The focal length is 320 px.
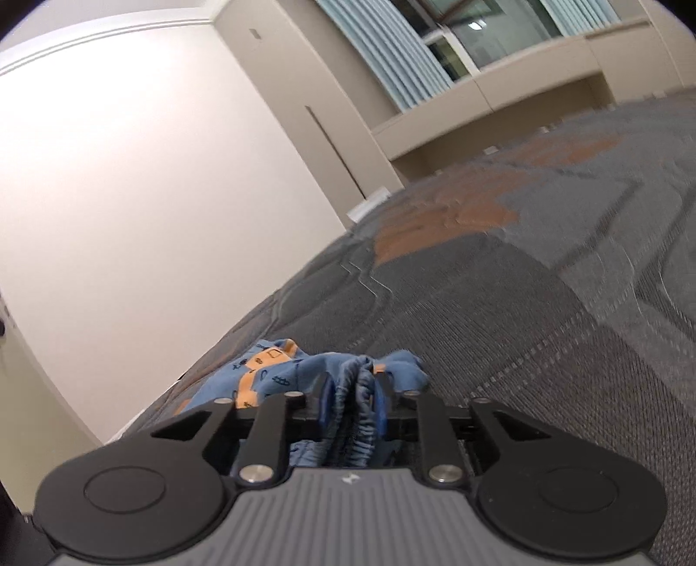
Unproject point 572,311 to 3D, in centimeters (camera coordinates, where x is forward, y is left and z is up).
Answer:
(17.3, -14.2, -0.7)

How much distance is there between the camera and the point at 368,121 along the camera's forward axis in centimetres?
166.0

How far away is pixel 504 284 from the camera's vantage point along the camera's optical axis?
249mm

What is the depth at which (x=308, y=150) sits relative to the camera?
190.0cm

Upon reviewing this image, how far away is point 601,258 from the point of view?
195mm

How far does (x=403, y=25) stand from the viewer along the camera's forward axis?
1.470 m

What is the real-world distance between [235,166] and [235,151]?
0.103 metres

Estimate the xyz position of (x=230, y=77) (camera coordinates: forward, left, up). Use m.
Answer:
(1.648, 0.806, 1.482)

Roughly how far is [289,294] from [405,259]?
12.05 inches

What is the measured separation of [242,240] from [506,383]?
1.616 metres

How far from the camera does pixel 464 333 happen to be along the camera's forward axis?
0.224 m

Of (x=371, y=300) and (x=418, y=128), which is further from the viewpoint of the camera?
(x=418, y=128)

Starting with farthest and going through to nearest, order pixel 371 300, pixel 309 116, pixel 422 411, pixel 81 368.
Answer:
pixel 309 116
pixel 81 368
pixel 371 300
pixel 422 411

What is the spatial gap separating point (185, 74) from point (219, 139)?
0.557 meters

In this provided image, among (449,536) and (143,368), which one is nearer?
(449,536)

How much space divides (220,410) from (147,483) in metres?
0.037

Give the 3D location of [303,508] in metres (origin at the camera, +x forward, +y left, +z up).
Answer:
(0.049, 0.009, -0.038)

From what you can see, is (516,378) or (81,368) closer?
(516,378)

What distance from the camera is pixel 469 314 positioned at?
24.2cm

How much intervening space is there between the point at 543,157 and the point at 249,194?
1.506 m

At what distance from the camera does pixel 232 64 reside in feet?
5.446

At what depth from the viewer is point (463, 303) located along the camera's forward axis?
0.866 feet

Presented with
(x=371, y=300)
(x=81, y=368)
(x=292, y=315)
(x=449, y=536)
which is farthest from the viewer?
(x=81, y=368)
